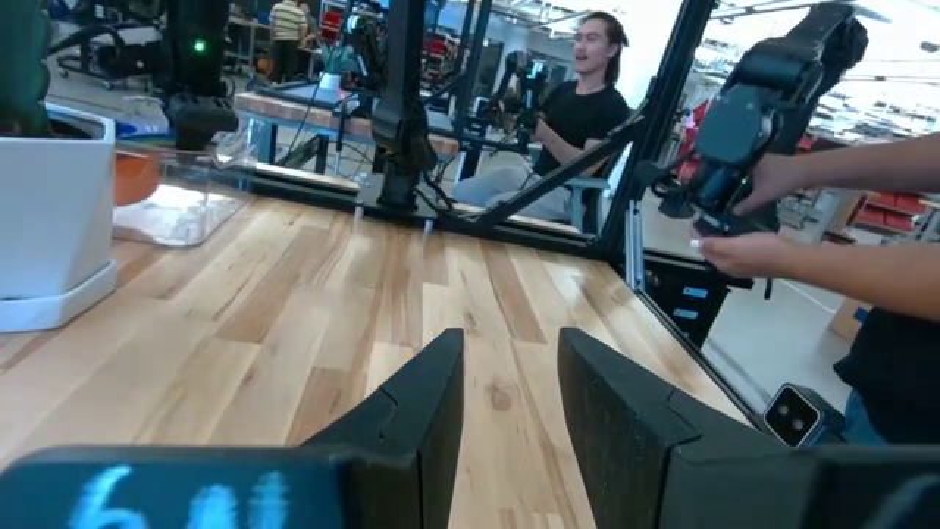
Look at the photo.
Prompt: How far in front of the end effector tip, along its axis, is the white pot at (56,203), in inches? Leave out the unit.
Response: 8.4

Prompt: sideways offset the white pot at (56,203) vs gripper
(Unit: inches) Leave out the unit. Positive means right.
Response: -11.4

